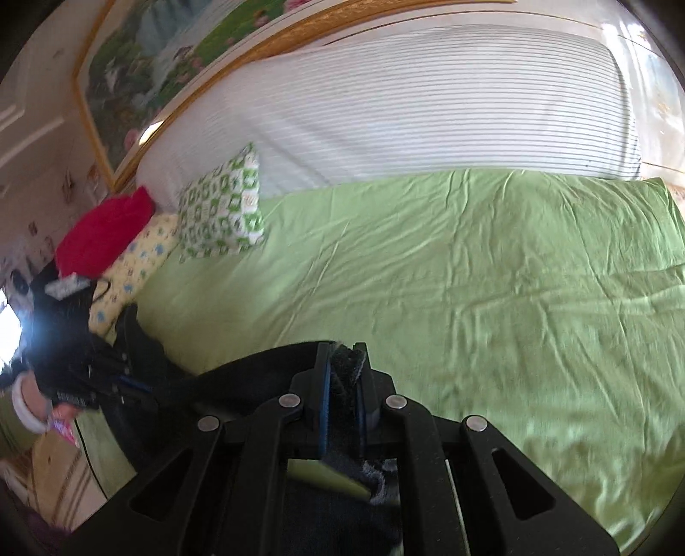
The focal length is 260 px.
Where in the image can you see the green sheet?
[492,278]

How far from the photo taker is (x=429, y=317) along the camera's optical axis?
24.5cm

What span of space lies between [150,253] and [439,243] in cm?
80.1

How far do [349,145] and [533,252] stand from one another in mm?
360

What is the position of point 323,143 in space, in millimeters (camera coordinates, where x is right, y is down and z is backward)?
(-30, -264, -452)

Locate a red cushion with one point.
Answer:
(103,231)

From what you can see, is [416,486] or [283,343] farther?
[283,343]

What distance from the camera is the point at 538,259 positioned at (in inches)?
9.04

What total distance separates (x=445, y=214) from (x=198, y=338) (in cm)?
43.5

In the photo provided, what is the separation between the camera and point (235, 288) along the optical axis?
18.08 inches

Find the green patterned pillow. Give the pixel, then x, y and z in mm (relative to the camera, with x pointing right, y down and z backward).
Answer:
[223, 210], at (-259, -161, -532)

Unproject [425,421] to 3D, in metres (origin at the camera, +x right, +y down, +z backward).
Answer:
(0.025, 0.041, -0.066)

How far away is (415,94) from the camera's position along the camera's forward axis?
1.160ft

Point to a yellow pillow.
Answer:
(137, 265)

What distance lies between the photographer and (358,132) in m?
0.42

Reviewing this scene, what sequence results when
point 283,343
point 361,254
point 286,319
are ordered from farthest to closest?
1. point 361,254
2. point 286,319
3. point 283,343

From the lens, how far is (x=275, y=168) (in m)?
0.52

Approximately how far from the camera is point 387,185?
0.44 metres

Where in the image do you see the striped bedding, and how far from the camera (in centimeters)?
(428,111), 36.2 centimeters

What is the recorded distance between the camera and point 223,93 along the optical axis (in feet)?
1.42

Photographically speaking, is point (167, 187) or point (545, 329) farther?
point (167, 187)

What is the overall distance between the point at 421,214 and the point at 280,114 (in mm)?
336
